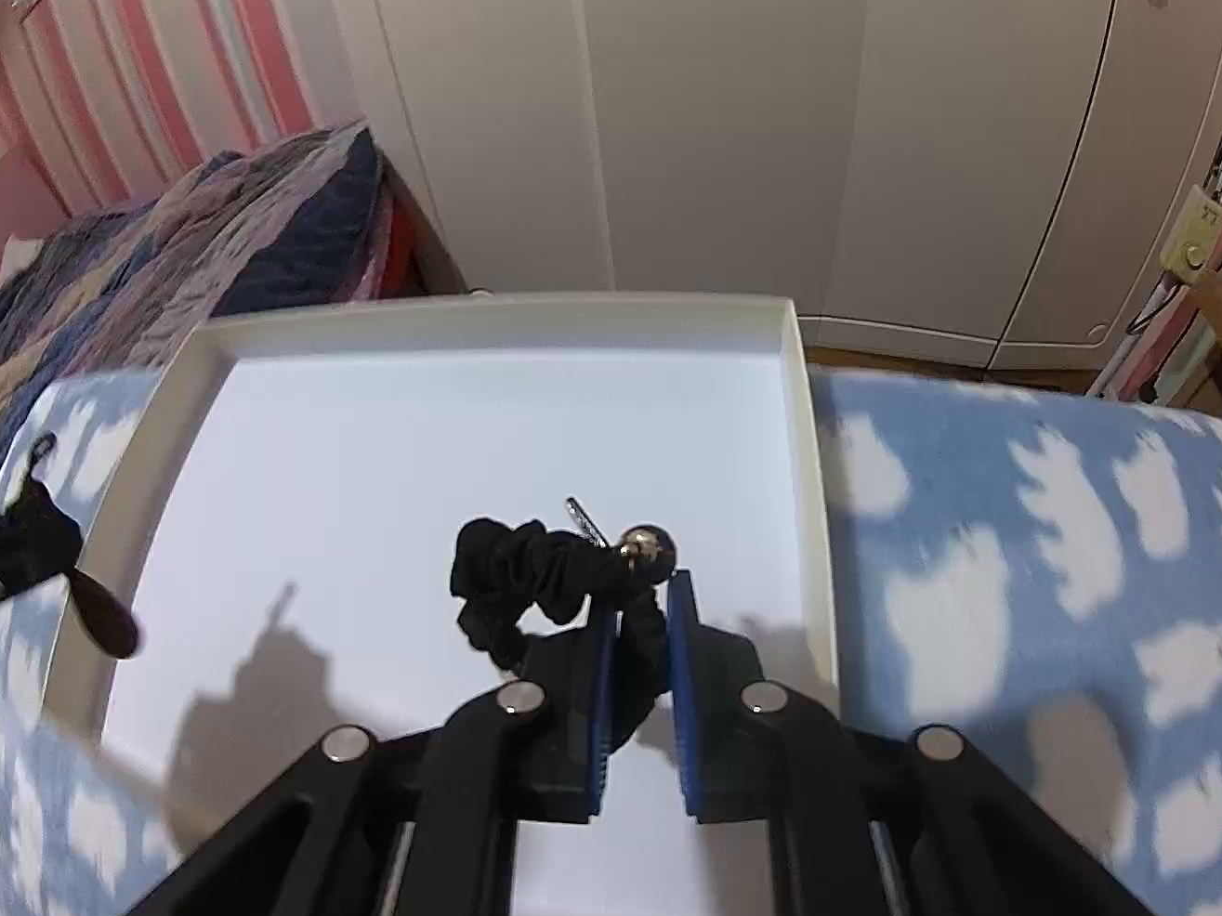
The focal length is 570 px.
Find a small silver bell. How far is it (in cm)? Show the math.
Location: (644, 547)
Edge pixels: (633, 527), (666, 580)
Size in the image = √((666 - 633)² + (580 - 527)²) = 62 px
Physical size ≈ 1.3 cm
Depth = focal length × physical size / size in the image = 570 × 1.3 / 62 = 12.0 cm
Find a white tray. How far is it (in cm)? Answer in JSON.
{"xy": [298, 479], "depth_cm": 23.2}
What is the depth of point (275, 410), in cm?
25.7
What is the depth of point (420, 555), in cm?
20.9
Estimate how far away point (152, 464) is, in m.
0.23
